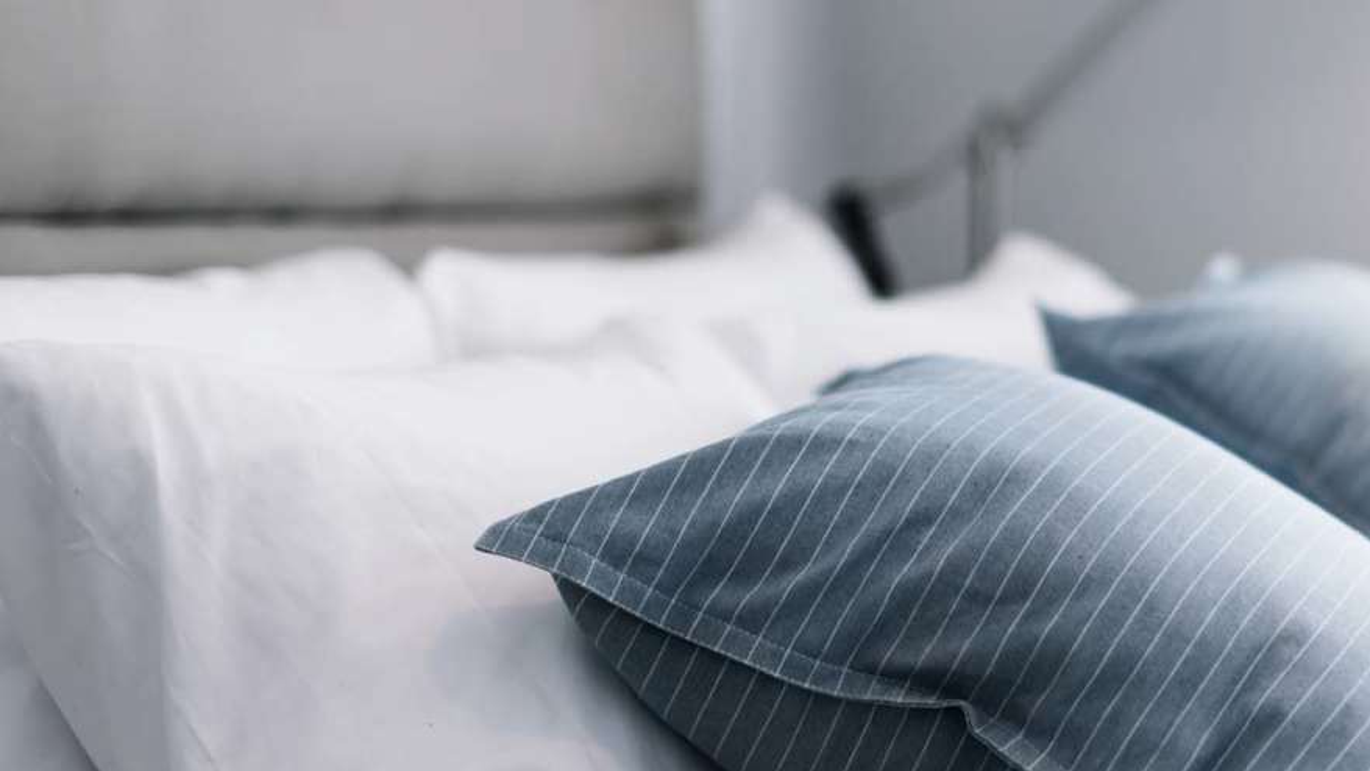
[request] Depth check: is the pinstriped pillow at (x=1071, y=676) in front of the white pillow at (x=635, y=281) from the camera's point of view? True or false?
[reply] true
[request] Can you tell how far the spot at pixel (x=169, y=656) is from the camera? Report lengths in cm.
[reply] 144.3 cm
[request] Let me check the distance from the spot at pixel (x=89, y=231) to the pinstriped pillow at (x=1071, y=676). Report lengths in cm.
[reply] 75.8 cm
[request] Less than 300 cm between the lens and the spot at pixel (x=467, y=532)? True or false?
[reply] true
